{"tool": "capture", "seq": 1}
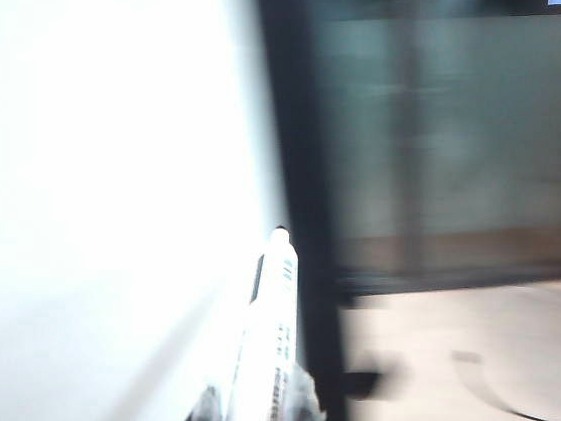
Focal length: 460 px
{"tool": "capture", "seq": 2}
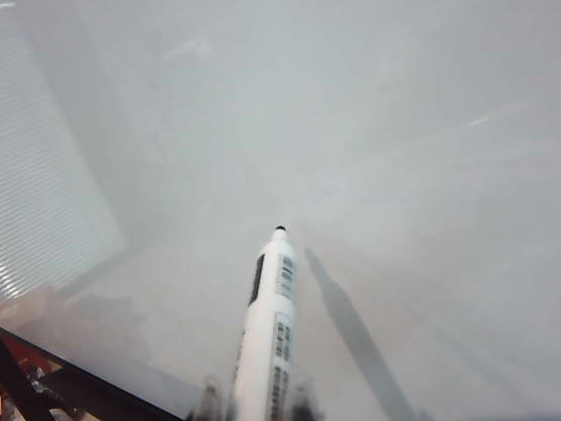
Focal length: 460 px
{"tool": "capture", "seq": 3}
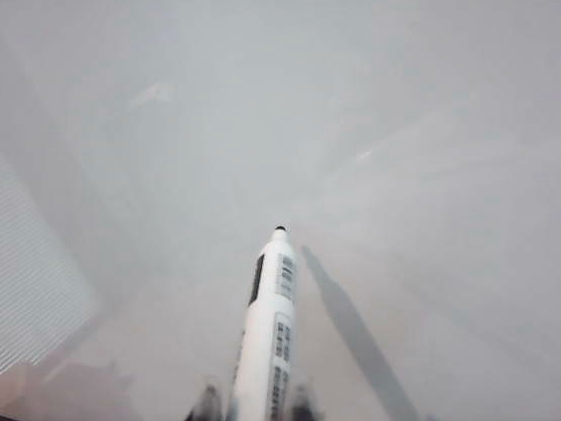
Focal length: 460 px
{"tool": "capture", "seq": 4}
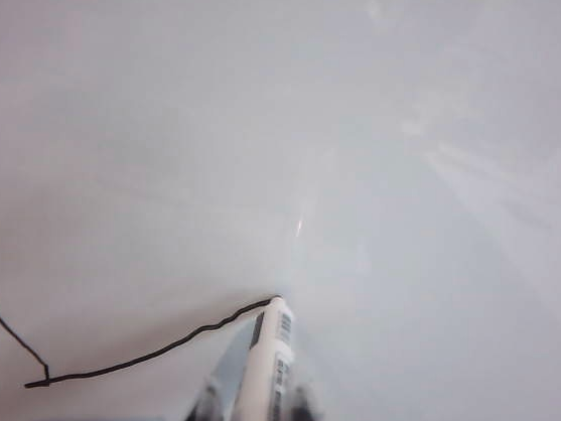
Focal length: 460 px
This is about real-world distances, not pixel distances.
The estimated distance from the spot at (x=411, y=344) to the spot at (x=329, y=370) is 4 cm.
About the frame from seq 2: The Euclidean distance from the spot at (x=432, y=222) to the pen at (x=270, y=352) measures 8 cm.
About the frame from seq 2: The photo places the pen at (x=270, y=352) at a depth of 12 cm.
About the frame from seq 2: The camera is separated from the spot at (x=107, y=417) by 52 cm.
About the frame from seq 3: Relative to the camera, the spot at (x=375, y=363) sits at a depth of 23 cm.
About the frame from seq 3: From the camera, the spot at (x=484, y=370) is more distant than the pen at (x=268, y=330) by 7 cm.
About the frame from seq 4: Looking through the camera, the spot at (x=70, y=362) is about 22 cm away.
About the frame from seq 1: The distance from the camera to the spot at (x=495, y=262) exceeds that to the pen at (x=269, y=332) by 190 cm.
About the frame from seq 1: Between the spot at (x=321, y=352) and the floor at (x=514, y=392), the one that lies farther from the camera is the floor at (x=514, y=392).
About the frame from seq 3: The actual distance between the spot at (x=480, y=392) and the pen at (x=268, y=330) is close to 13 cm.
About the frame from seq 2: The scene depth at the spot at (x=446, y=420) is 21 cm.
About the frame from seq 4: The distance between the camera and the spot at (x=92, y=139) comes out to 18 cm.
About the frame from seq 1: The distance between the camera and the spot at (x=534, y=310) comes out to 186 cm.
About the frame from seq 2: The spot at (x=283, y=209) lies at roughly 22 cm from the camera.
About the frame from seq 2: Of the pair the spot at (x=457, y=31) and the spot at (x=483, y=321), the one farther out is the spot at (x=483, y=321).
